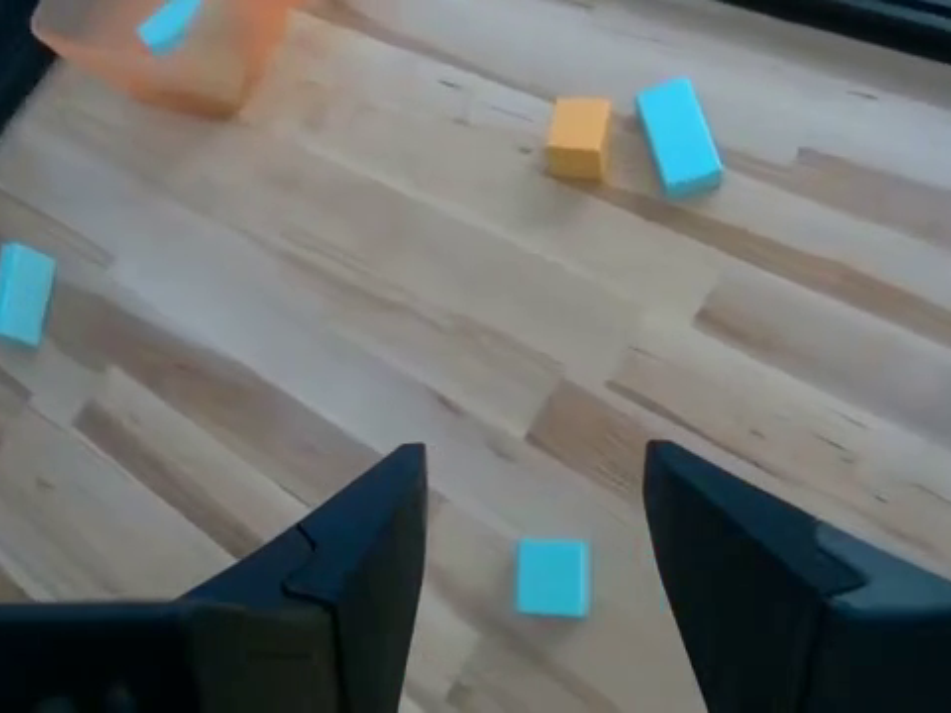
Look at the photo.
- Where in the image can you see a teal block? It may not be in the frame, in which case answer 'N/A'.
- (678,135)
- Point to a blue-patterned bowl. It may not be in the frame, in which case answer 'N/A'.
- N/A
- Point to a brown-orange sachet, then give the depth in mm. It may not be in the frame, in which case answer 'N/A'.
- N/A
